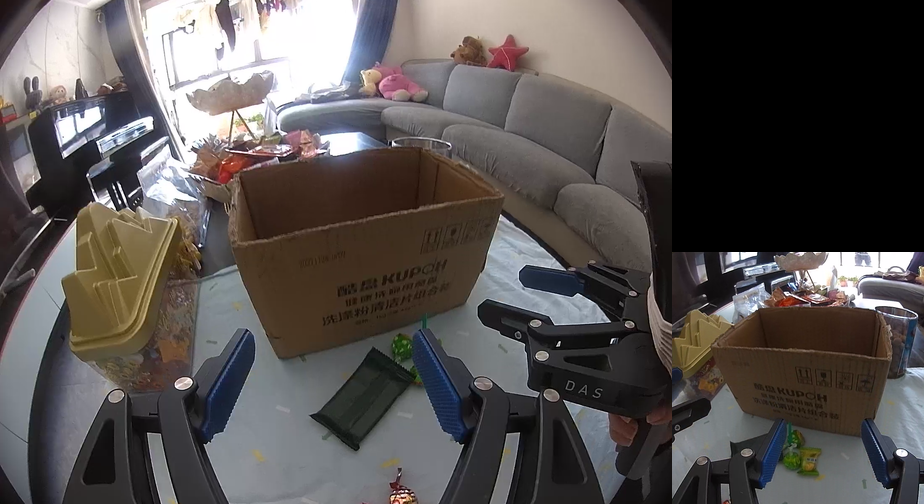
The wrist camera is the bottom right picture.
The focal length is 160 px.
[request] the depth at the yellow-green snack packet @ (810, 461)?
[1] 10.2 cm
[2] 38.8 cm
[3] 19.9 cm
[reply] 3
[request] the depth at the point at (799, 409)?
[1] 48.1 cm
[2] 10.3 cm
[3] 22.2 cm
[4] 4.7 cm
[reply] 3
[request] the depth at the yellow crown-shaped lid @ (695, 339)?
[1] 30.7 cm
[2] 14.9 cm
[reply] 1
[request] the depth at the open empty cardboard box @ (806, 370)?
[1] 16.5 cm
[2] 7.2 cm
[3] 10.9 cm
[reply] 1
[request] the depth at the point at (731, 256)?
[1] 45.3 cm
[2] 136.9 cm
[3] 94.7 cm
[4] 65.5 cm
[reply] 2
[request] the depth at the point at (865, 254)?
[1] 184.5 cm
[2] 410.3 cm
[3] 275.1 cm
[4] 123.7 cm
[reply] 3
